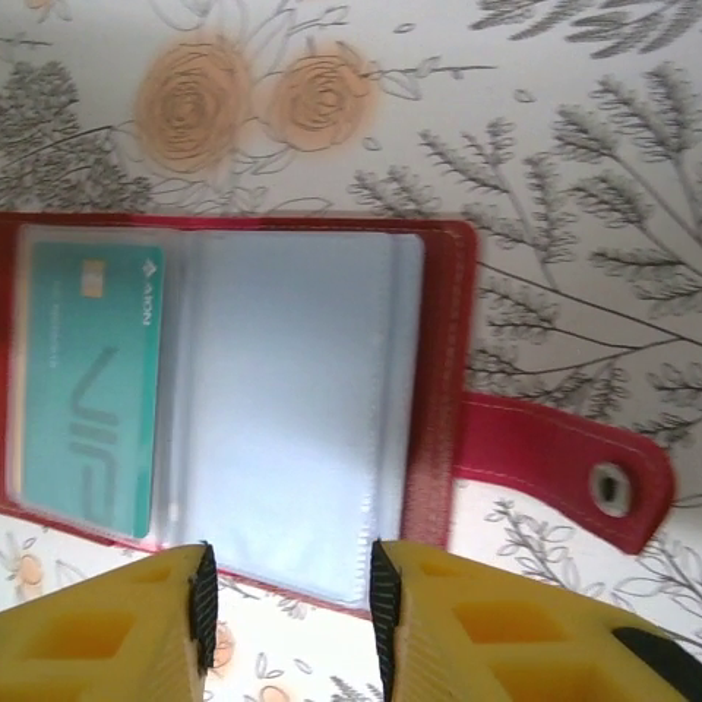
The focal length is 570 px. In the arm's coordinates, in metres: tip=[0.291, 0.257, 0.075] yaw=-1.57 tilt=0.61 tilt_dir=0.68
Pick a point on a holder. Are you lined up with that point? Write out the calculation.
Holder: at (284, 395)
Spot straight below the gripper: (378, 498)
Error right in the image ≈ -0.024 m
Error up in the image ≈ 0.025 m
Image right, in the arm's axes = (cos(yaw), sin(yaw)) = (cos(-1.57), sin(-1.57)) = (0.001, -1.000)
Image up, in the arm's axes = (-sin(yaw), cos(yaw)) = (1.000, 0.001)
Move = error right × image right + error up × image up = -0.024 × (0.001, -1.000) + 0.025 × (1.000, 0.001) = (0.025, 0.024) m
Goal = tip + move = (0.291, 0.257) + (0.025, 0.024) = (0.316, 0.281) m
Length of the move = √(0.025² + 0.024²) = 0.035 m
Lined up (within 0.02 m)? 0.035 ≥ 0.02, so no
